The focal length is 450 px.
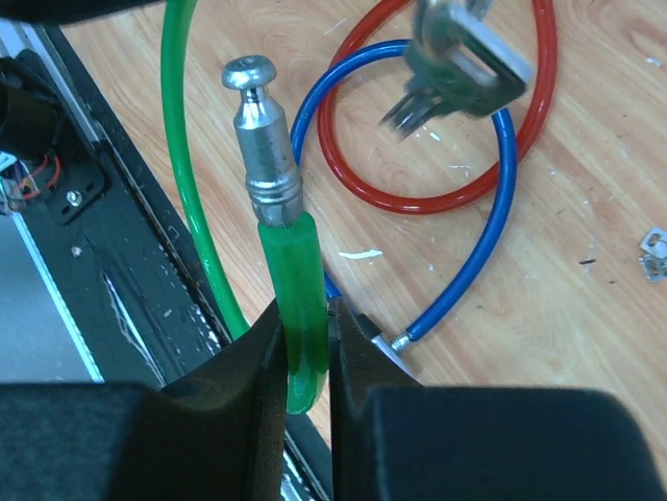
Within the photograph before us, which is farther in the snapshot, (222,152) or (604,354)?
(222,152)

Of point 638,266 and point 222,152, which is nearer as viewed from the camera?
point 638,266

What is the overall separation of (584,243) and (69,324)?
447 millimetres

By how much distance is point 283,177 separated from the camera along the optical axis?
0.09 m

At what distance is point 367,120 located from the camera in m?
0.36

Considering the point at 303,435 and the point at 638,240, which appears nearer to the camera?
the point at 638,240

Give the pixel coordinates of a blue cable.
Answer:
[489,240]

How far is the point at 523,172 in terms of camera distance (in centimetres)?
32.1

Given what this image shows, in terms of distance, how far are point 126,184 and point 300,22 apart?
0.726ft

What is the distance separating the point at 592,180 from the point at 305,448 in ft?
0.95

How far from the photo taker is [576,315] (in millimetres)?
303

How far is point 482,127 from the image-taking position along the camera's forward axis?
33.3 cm

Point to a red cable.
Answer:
(532, 117)

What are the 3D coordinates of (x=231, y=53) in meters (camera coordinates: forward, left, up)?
(0.405, 0.093, 0.179)

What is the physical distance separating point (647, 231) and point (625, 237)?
0.01 m

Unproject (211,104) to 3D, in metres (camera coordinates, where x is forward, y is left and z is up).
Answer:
(0.406, 0.112, 0.133)

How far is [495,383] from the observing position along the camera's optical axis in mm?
314

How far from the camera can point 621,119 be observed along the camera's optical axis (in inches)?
12.03

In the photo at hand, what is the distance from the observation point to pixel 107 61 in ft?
1.47

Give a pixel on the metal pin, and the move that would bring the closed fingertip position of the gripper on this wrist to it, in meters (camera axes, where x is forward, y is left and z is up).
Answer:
(263, 136), offset (-0.070, 0.006, 0.039)

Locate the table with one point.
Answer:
(622, 398)
